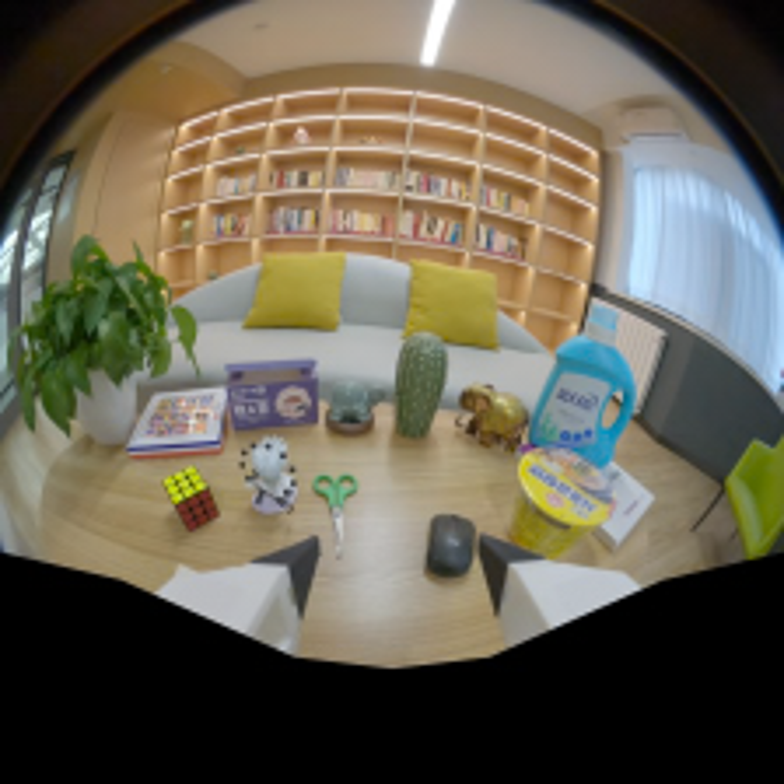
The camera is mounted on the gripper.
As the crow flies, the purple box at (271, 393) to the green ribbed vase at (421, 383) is 26.1 centimetres.
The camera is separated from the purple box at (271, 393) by 50.8 centimetres.
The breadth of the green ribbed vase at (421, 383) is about 7.6 centimetres.
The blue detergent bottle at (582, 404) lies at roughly 45.5 centimetres from the camera.
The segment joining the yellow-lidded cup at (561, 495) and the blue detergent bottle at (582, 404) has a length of 21.3 centimetres.
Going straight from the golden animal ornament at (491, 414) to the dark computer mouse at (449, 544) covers 27.4 centimetres.
